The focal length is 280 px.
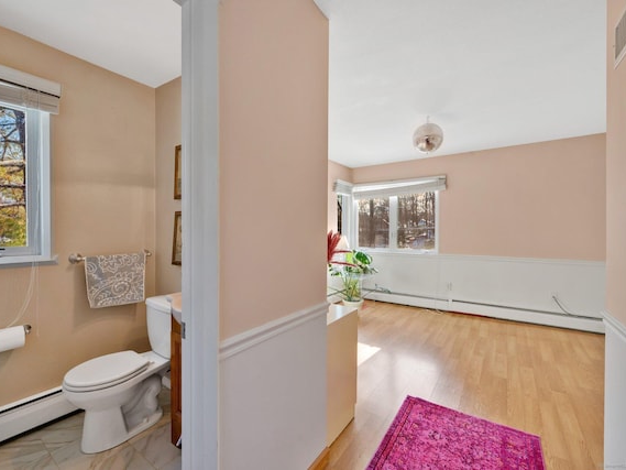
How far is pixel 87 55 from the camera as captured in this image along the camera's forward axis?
5.75 feet

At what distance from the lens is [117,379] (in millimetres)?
1469

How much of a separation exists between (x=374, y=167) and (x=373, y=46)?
3085 mm

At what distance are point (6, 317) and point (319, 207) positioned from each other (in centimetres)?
189

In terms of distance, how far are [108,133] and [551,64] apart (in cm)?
307

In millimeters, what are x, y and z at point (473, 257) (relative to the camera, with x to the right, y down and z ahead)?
(2229, 305, 3940)

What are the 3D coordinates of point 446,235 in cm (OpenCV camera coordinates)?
(196, 0, 416)

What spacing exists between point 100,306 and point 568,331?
15.5 feet

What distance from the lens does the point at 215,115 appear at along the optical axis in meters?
0.88

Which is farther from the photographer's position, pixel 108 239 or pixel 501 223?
pixel 501 223

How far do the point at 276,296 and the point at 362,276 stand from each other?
322 cm

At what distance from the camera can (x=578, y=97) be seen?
7.77ft

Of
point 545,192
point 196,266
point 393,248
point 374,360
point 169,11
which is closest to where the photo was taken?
point 196,266

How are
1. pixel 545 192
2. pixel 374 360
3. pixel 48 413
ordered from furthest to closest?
pixel 545 192
pixel 374 360
pixel 48 413

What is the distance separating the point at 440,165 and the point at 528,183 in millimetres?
1080

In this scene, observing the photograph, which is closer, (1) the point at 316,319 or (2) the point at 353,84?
(1) the point at 316,319

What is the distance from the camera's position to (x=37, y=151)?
5.45ft

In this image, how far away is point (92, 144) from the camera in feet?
6.10

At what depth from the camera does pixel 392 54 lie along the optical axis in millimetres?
1784

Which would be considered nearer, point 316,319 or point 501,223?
point 316,319

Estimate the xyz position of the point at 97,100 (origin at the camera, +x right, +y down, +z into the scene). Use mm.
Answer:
(-1496, -930, 1880)

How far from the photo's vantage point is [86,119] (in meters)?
1.83

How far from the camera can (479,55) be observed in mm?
1797
